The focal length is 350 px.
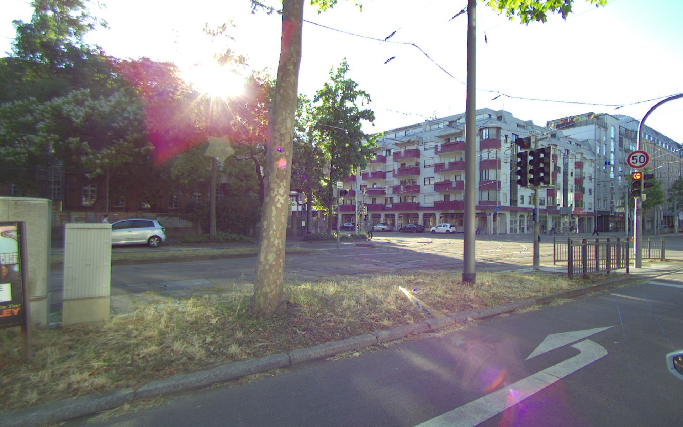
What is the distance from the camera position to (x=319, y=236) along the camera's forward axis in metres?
26.6

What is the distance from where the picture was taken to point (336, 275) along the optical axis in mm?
8652

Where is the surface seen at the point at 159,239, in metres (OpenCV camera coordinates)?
(-10.58, 1.30, 20.14)

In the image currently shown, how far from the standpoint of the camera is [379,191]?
6248 centimetres

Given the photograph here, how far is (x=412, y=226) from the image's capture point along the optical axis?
182 ft

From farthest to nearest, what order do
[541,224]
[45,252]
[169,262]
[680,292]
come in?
[541,224]
[169,262]
[680,292]
[45,252]

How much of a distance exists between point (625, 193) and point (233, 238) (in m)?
58.5

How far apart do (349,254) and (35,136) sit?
1790 centimetres

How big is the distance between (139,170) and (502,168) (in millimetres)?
45949

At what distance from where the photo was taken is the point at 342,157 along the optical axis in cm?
2694

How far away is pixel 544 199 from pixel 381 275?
62.8 metres

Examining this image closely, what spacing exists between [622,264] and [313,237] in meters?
18.7

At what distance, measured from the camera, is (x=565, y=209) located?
181 feet

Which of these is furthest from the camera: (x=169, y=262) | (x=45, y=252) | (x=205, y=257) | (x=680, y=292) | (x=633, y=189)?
(x=633, y=189)

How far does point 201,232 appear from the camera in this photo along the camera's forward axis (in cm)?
2249

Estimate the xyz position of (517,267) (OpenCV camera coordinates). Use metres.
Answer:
(5.17, 1.47, 10.46)

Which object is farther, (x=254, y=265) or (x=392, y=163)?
(x=392, y=163)

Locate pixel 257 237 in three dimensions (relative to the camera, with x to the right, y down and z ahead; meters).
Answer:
(-1.13, 0.26, 4.55)

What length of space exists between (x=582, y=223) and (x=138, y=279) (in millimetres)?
78649

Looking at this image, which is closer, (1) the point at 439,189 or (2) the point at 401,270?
(2) the point at 401,270

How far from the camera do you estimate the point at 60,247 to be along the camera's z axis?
13.3ft

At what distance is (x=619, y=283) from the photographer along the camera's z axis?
8.31 metres

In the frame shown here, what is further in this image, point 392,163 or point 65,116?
point 392,163
